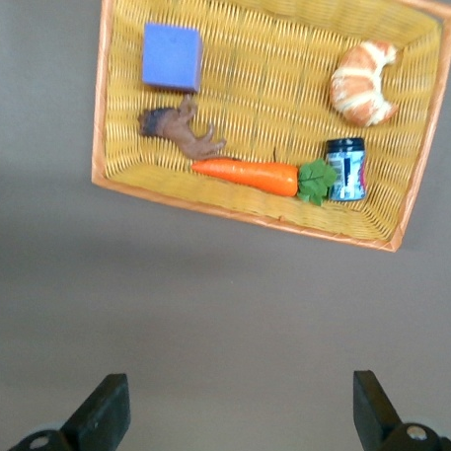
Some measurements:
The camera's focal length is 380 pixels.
Give the straight-line distance between the basket at [272, 51] and the tool tip.
A) 268 millimetres
B) 441 millimetres
C) 726 millimetres
=> B)
Is the croissant at [358, 99] beyond where the jaws end up after a 670 millimetres advance along their pointing direction?
A) No
B) Yes
=> A)
If I want the fingers aimed exactly at the croissant at [358, 99], how do I shift them without going forward?
A) 124 millimetres to the right; 192 millimetres down
B) 124 millimetres to the right; 192 millimetres up
C) 124 millimetres to the left; 192 millimetres down
D) 124 millimetres to the left; 192 millimetres up
=> B)
